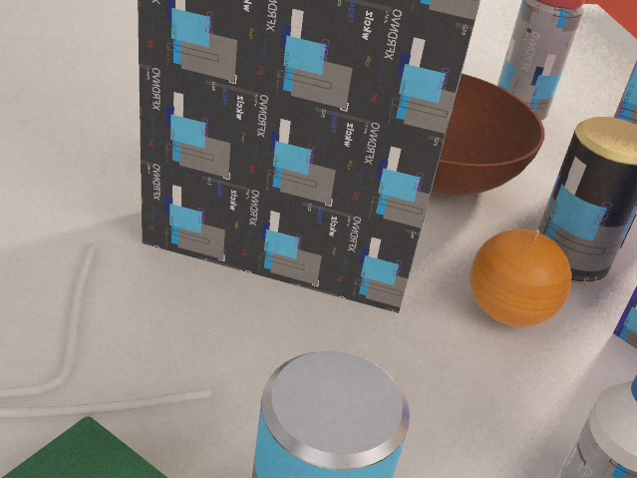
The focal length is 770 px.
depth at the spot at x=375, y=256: 54.5 centimeters
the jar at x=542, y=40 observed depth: 77.4 centimeters
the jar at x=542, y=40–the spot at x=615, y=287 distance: 28.2 centimeters
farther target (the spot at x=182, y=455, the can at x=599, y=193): the can at x=599, y=193
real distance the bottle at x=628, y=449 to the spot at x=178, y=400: 26.0 centimeters
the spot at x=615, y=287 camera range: 62.7 centimeters
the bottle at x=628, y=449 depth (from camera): 39.5 centimeters
